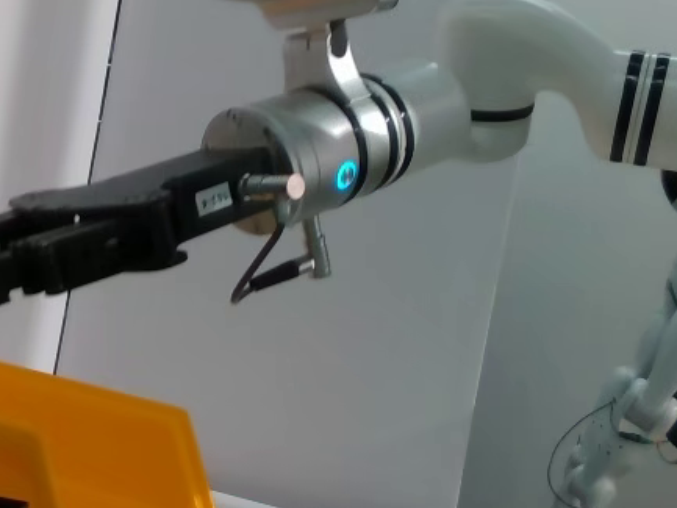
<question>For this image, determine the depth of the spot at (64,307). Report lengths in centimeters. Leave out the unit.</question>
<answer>89.9</answer>
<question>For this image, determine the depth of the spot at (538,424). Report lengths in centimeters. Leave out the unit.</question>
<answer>218.3</answer>
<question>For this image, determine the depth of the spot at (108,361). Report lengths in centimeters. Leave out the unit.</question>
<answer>89.2</answer>
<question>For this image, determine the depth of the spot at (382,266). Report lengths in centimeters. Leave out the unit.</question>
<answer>85.9</answer>
